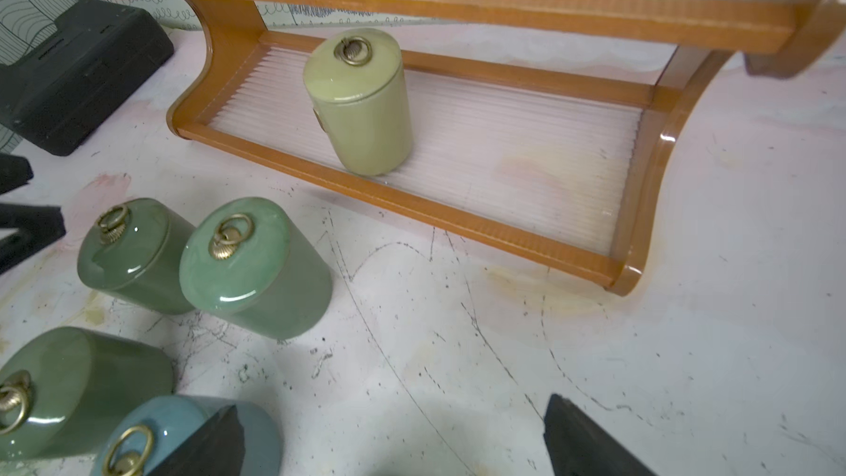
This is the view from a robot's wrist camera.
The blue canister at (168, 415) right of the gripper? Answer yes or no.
No
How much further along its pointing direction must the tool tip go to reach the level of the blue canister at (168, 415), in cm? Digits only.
5.0
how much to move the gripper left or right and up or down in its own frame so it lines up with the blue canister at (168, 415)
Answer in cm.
12.2 left, then 6.8 down
